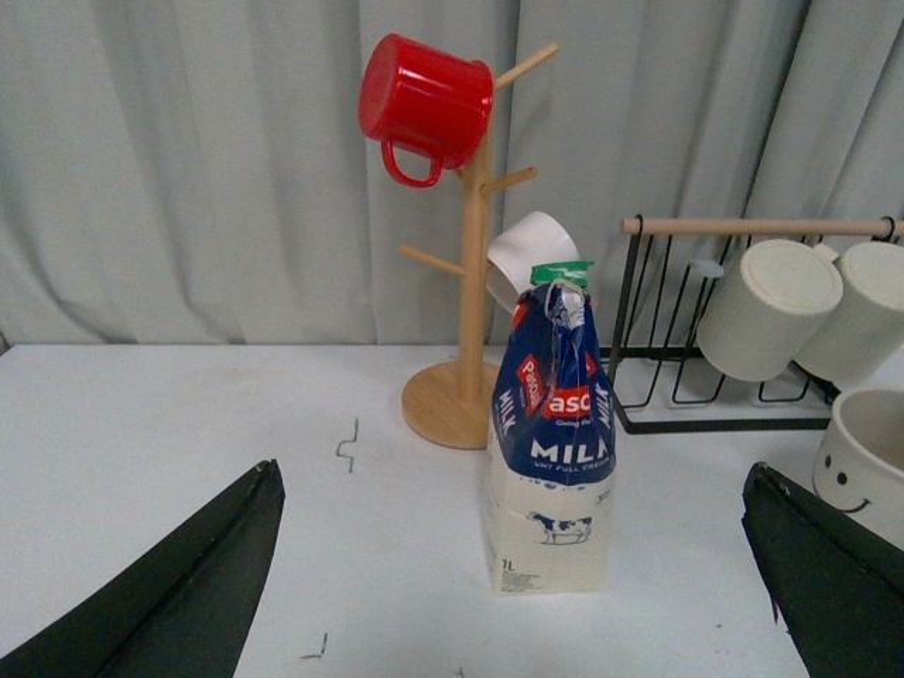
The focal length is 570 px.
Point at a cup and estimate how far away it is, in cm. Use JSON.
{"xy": [425, 102], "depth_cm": 35.7}
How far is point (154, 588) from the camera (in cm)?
6.8
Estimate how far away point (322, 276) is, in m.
0.569
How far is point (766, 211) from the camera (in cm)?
53.7
